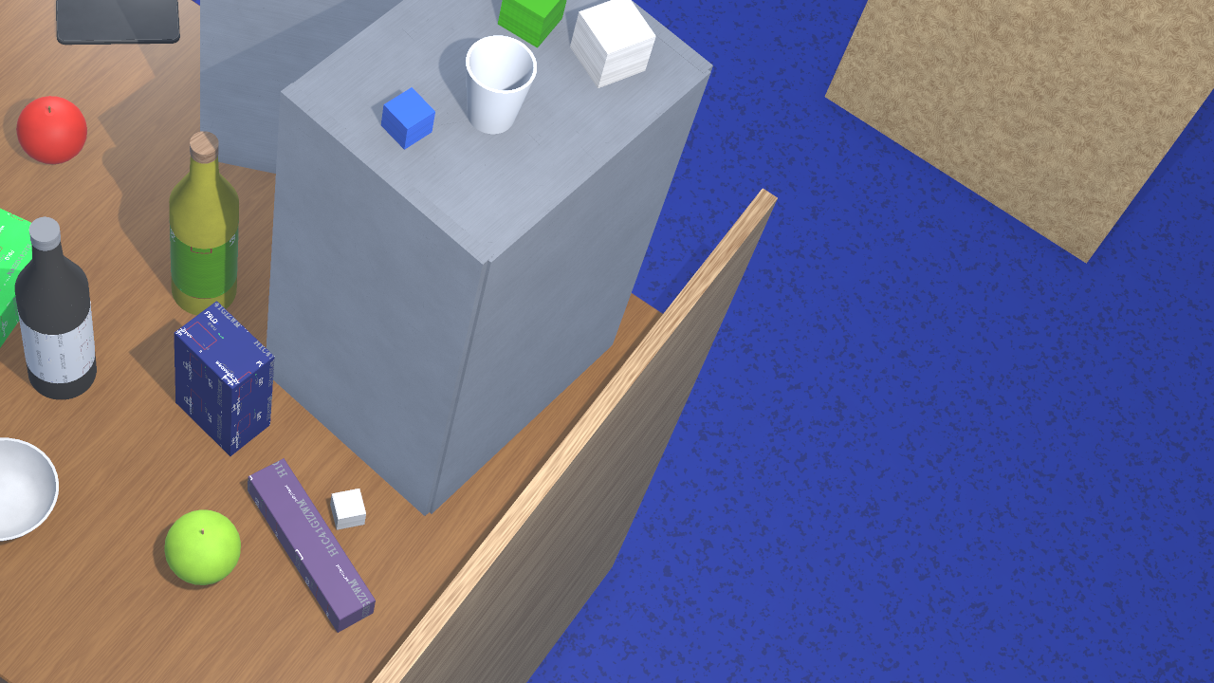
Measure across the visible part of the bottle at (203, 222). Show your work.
True span ≈ 7.4 cm
Edge pixels: (170, 222), (238, 222)
Span in pixels = 238 - 170 = 68 px
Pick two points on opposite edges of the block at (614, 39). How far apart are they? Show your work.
True span ≈ 7.6 cm
Edge pixels: (576, 54), (649, 27)
Span in pixels = sqrt((649 - 576)^2 + (54 - 27)^2) = 78 px
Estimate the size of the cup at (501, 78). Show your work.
True span ≈ 8.8 cm
Edge pixels: (501, 36), (501, 132)
Span in pixels = 132 - 36 = 96 px
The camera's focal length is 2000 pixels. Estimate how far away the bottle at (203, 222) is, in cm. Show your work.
Distance from the camera = focal length * true span / span in pixels = 2000 * 7.4 / 68 = 217.6 cm
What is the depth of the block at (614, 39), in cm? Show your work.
Distance from the camera = focal length * true span / span in pixels = 2000 * 7.6 / 78 = 194.9 cm
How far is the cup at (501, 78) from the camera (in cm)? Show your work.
Distance from the camera = focal length * true span / span in pixels = 2000 * 8.8 / 96 = 183.3 cm
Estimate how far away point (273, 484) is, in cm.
221.5
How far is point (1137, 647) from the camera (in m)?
3.16
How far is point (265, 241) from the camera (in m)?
2.41
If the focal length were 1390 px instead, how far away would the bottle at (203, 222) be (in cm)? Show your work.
Distance from the camera = focal length * true span / span in pixels = 1390 * 7.4 / 68 = 151.3 cm
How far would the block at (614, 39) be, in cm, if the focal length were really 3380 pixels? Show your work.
Distance from the camera = focal length * true span / span in pixels = 3380 * 7.6 / 78 = 329.3 cm
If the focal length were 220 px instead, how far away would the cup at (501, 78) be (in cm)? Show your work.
Distance from the camera = focal length * true span / span in pixels = 220 * 8.8 / 96 = 20.2 cm
